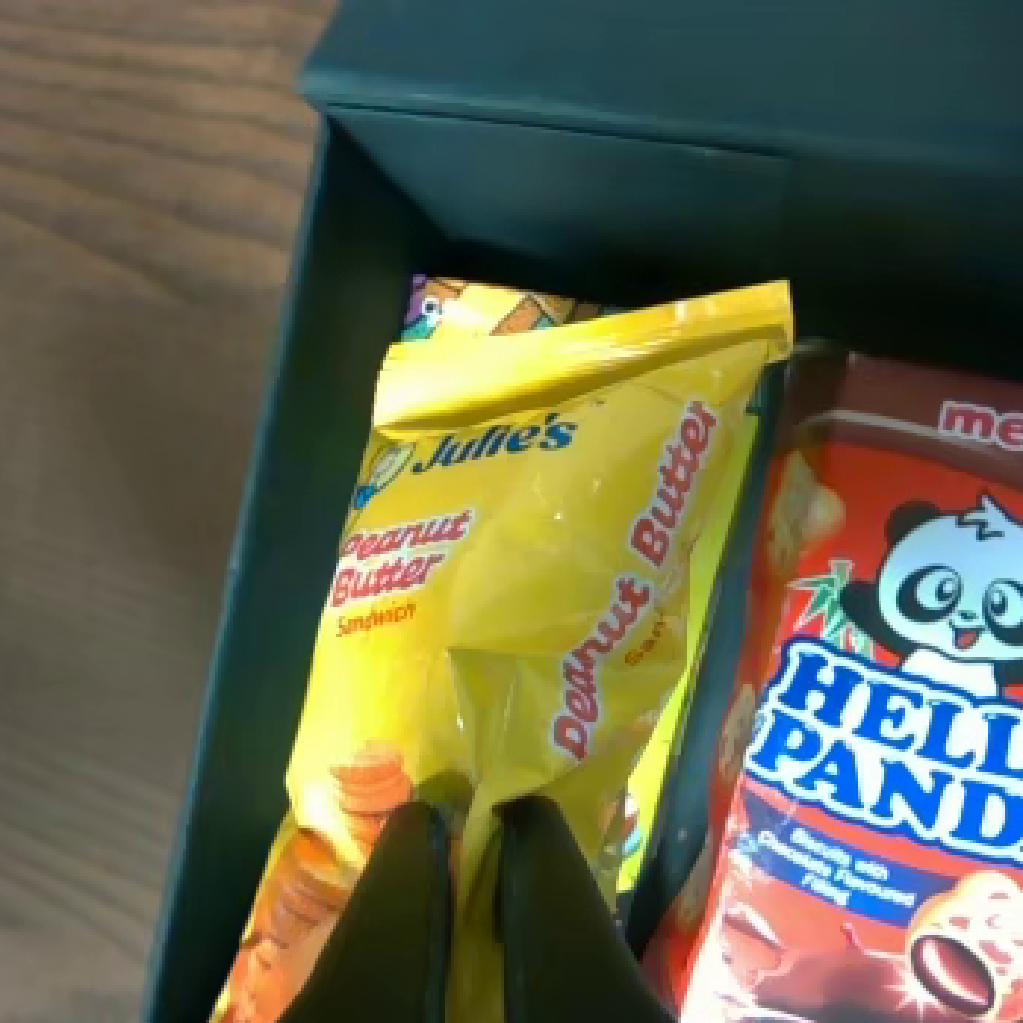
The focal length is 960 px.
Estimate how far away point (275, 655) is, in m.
0.180
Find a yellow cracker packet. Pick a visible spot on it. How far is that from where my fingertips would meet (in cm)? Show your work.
Where the fingertips would meet: at (458, 878), depth ≈ 9.5 cm
Yellow cracker packet: at (549, 458), depth ≈ 10.7 cm
Forward = object depth − fingertip depth = 10.7 − 9.5 = 1.2 cm
Right of the fingertips ≈ 1.0 cm
Down from the fingertips ≈ -4.2 cm
Total distance = √(forward² + right² + down²) = √(1.2² + 1.0² + (-4.2)²) = 4.5 cm
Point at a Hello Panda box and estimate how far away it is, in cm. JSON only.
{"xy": [983, 502], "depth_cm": 16.1}
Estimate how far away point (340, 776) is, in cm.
9.9
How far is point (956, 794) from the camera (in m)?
0.161
